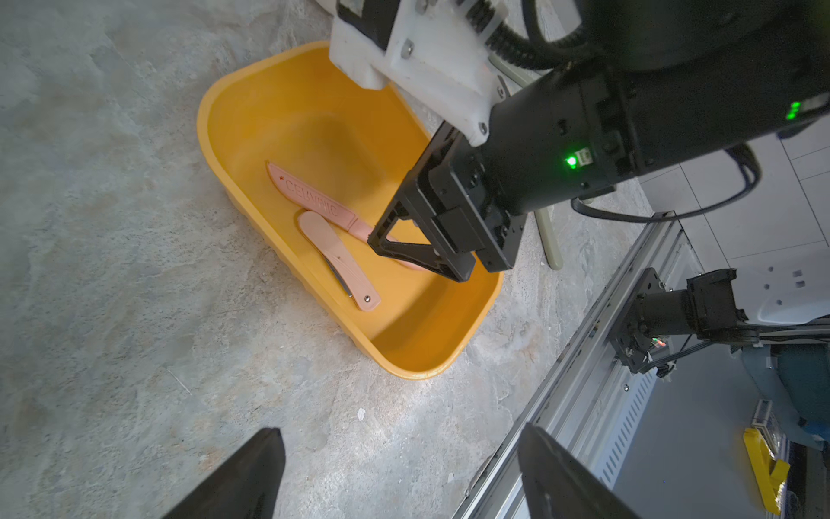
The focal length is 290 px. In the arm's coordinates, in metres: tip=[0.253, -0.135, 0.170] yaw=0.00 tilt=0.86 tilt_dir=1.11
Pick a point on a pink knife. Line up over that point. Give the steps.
Pink knife: at (298, 191)
Where the gripper would land: (312, 391)
Offset right in the image ≈ -0.027 m
Offset up in the image ≈ 0.153 m
Image right, in the arm's axes = (cos(yaw), sin(yaw)) = (cos(0.00), sin(0.00)) = (1.000, 0.000)
Image up, in the arm's axes = (-sin(yaw), cos(yaw)) = (0.000, 1.000)
Move = offset right * image right + offset up * image up = -0.027 * (1.000, 0.000) + 0.153 * (0.000, 1.000) = (-0.027, 0.153) m
Target = tip + move = (0.253, -0.135) + (-0.027, 0.153) = (0.226, 0.018) m
Distance to move = sqrt((-0.027)^2 + 0.153^2) = 0.155 m
Lined up to begin with (within 0.02 m)? 0.155 >= 0.02, so no
